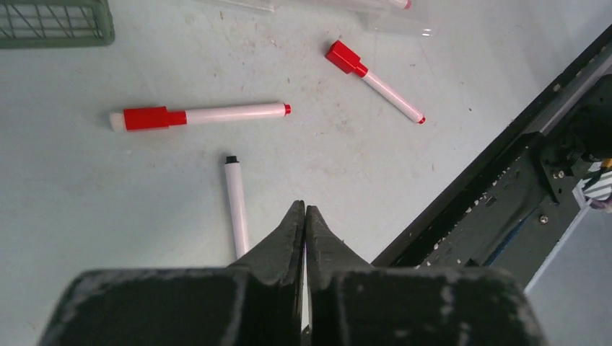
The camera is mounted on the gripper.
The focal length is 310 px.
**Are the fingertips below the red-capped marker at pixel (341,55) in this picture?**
yes

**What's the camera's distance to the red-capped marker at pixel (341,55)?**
approximately 24 cm

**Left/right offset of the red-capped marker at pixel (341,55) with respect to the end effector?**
3 cm right

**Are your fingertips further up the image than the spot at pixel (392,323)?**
yes

